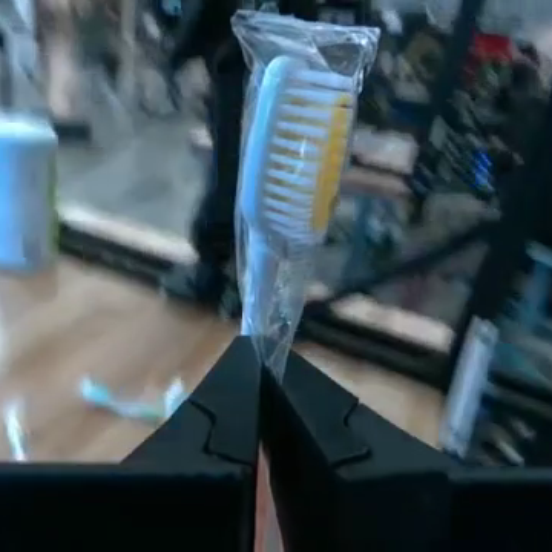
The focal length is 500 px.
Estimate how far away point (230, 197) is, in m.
0.692
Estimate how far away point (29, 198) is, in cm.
73.1
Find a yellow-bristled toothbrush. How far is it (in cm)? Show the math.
Position in the image: (295, 147)
Edges: (240, 195), (329, 215)
Span in the image = √((329 - 240)² + (215 - 195)²) = 91 px
Real span ≈ 1.8 cm
Distance from the camera = focal length · real span / span in the image = 500 · 1.8 / 91 = 9.9 cm
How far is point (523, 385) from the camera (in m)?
0.642
